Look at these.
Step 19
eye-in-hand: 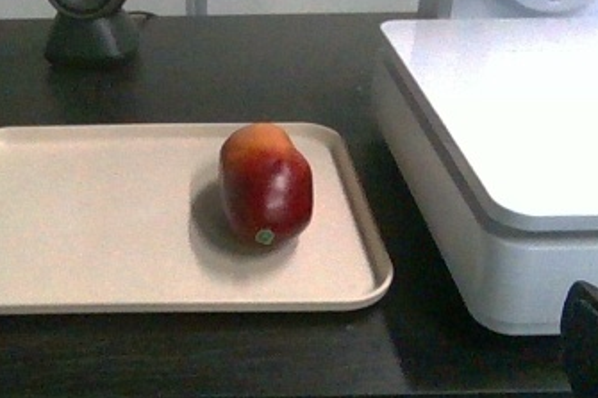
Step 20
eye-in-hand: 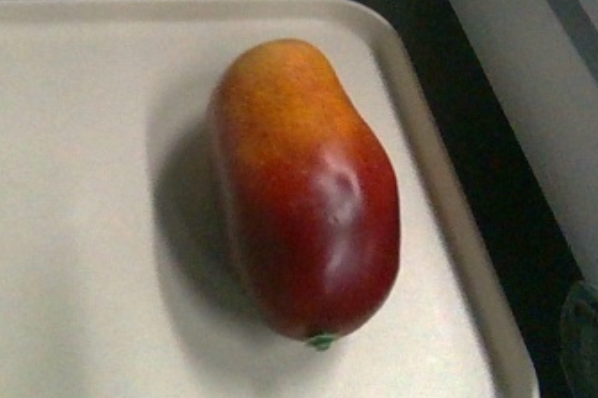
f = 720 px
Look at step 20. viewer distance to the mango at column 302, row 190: 221 millimeters.
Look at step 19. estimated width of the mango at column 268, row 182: 59 millimeters.
